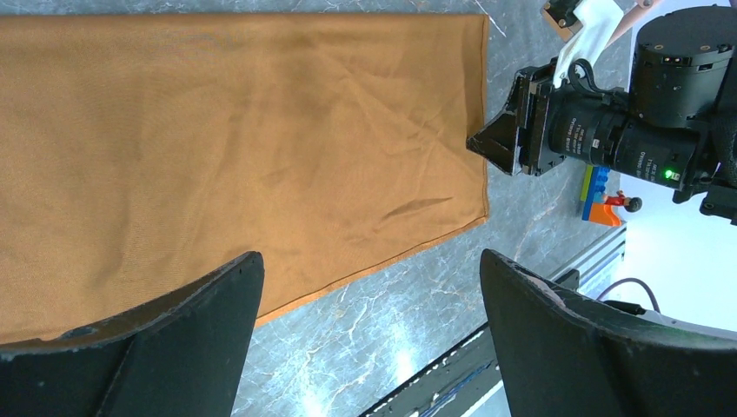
Operator: Is it the case that the surface at (x=259, y=219) is closer to the camera than the surface at (x=388, y=280)?
Robot: yes
Operator: What is the distance between the camera and the surface at (x=278, y=219)?
Robot: 0.310 metres
Operator: camera to the surface at (x=169, y=25) distance pls
Robot: 0.239 metres
Operator: What is the true 3D distance from the surface at (x=169, y=25) to the surface at (x=388, y=280)?
Robot: 0.292 metres
Operator: Estimate the distance from the camera to the surface at (x=555, y=261).
Robot: 0.619 metres
